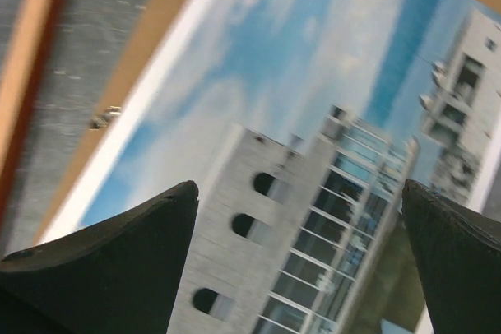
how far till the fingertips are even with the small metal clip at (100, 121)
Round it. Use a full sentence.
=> The small metal clip at (100, 121) lies ahead of the gripper tips, along the gripper axis, by 4 inches.
